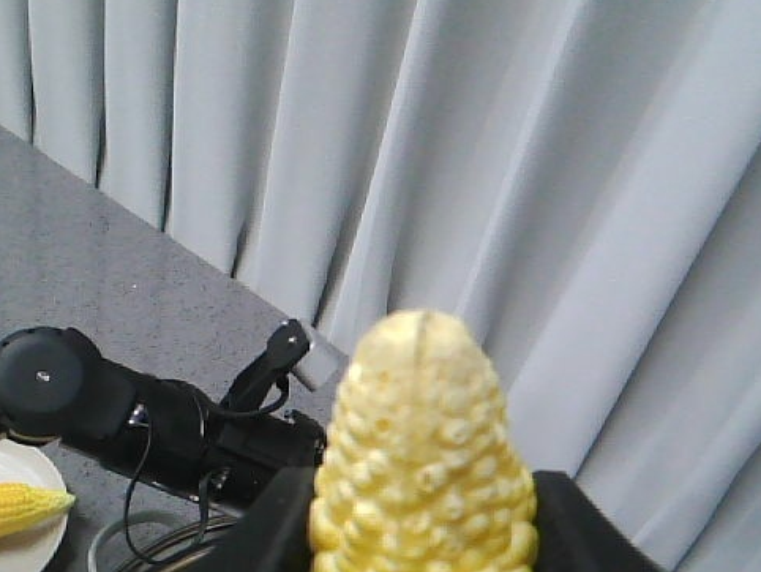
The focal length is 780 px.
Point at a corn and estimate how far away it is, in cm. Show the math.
Position in the image: (423, 539)
Opposite edges: (310, 523), (531, 523)
Apparent span = 531 - 310 = 221 px
Real span ≈ 3.0 cm
Distance = focal length × real span / apparent span = 780 × 3.0 / 221 = 10.6 cm
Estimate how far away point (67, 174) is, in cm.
102.4
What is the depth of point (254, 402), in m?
0.455
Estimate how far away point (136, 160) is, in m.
0.935
